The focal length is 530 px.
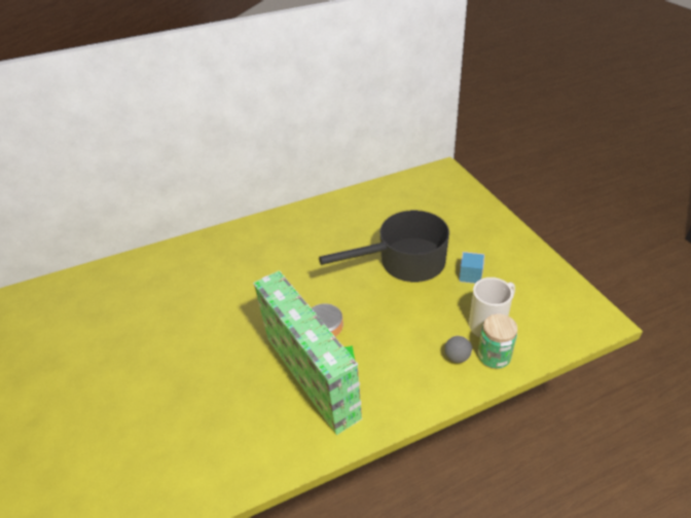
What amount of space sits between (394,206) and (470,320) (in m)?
0.479

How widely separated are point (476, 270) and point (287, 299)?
0.477 meters

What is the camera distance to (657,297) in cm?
228.3

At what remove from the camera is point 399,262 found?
4.125 ft

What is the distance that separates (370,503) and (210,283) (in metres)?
0.934

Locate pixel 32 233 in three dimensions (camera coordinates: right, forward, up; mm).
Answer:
(-758, 1320, 61)

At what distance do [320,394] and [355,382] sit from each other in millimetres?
81

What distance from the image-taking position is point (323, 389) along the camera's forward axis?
940mm

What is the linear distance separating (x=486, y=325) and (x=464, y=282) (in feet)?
0.797

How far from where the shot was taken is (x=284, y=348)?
42.62 inches

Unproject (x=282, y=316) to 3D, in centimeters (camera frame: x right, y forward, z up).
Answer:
(-11.8, 99.7, -10.7)

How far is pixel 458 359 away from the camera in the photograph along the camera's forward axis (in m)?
1.076

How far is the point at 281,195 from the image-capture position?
1.534 m

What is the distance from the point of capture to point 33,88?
1129mm

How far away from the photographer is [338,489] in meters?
1.770

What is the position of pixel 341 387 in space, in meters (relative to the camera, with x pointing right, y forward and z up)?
(-0.006, 0.922, -0.224)

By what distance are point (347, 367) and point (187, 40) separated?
0.802m

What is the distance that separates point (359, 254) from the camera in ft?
4.034

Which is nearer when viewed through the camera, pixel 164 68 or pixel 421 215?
pixel 164 68
